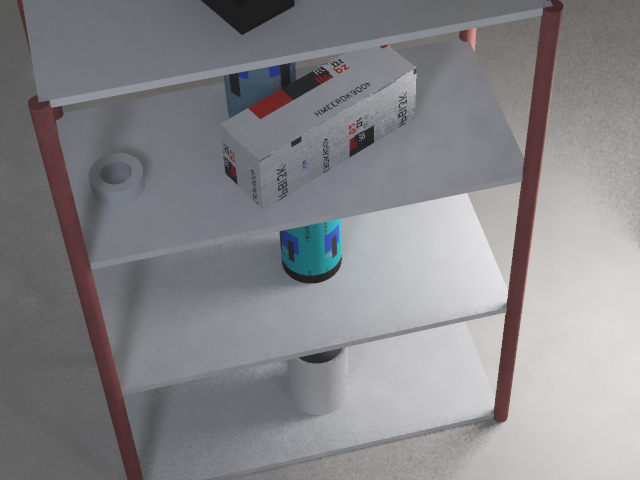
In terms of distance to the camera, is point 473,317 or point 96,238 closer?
point 96,238

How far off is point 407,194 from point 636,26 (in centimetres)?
95.9

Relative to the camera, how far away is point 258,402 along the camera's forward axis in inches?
69.39

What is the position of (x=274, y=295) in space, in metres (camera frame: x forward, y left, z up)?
(1.593, 0.052, -0.063)

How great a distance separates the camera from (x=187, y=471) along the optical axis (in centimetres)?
170.1

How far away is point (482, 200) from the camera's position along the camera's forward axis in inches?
77.99

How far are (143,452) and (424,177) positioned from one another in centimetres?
55.6

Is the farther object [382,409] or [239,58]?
[382,409]

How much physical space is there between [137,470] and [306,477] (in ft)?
0.691

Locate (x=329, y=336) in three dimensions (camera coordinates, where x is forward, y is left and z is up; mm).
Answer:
(1554, -11, -108)

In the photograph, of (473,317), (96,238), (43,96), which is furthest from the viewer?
(473,317)

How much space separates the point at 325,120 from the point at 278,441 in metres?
0.520

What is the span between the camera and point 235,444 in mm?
1724

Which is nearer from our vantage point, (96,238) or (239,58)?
(239,58)

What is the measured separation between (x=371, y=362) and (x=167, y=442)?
11.03 inches

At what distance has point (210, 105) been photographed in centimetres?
148.1

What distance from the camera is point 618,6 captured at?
2238 millimetres

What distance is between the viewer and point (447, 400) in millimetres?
1756

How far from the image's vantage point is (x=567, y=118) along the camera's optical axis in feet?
6.825

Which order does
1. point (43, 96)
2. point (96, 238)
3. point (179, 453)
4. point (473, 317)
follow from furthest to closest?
1. point (179, 453)
2. point (473, 317)
3. point (96, 238)
4. point (43, 96)

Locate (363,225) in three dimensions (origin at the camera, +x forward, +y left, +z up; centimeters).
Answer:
(165.7, -5.2, 1.7)

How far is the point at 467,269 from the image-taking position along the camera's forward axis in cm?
160.9

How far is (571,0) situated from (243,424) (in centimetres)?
94.4
